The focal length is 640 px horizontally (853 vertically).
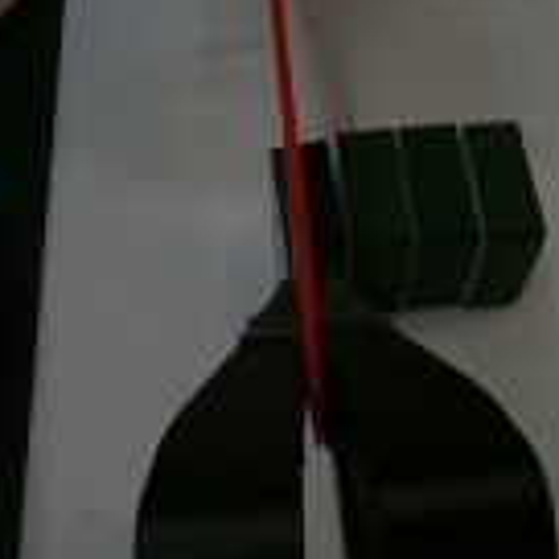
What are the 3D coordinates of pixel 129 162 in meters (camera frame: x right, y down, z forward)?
(-0.061, -0.036, 0.258)

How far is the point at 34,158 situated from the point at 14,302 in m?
0.05

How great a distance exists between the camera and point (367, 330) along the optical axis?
0.355 ft

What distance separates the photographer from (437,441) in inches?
3.21

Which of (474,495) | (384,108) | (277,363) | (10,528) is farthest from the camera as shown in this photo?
(384,108)

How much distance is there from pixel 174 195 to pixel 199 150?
0.02 m

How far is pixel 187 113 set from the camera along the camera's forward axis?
267 millimetres

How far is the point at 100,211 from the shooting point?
24.9 cm

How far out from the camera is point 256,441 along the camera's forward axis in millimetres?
84

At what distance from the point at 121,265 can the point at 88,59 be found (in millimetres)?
83

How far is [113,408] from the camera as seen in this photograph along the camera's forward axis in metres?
0.22

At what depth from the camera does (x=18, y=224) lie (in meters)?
0.25

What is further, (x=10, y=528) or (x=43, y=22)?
(x=43, y=22)

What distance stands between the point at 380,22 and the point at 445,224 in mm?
111

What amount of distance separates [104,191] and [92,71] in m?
0.05

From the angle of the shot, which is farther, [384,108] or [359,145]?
[384,108]

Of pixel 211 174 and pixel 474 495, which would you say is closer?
pixel 474 495

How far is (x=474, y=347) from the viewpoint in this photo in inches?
8.88

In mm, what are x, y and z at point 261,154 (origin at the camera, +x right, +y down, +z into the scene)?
(-8, -39, 258)

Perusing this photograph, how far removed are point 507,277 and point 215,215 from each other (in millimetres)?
109

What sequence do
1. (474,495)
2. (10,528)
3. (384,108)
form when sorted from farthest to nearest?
(384,108)
(10,528)
(474,495)

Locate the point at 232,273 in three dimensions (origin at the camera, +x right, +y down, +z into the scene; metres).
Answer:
(-0.018, -0.002, 0.238)

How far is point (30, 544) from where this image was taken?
203mm
